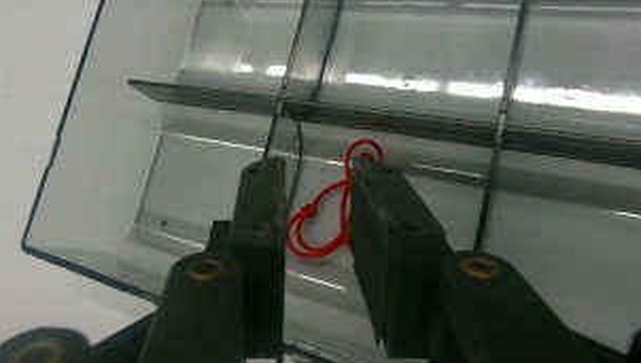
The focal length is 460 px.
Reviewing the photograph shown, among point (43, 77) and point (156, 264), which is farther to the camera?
point (43, 77)

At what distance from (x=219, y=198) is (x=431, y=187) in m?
0.071

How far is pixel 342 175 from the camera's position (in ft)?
0.483

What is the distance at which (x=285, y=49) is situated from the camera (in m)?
0.164

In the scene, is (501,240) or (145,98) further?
(145,98)

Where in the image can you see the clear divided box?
[147,107]

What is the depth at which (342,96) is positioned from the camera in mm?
153

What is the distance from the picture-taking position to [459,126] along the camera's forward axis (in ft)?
0.430

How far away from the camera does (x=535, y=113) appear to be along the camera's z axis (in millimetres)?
134

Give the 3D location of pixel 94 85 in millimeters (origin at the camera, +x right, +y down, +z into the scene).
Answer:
(-71, -30, 138)

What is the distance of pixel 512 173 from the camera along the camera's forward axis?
0.132 metres

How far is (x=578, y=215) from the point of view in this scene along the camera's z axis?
12.6 cm

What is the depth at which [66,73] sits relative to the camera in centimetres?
19.9

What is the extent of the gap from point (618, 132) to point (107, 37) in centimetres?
14.9

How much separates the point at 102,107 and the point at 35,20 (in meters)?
0.115

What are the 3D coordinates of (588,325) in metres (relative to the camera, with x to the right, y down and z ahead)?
(0.066, 0.036, 0.121)

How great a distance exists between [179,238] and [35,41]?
135mm

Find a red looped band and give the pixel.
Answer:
[317,226]

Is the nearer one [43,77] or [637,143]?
[637,143]
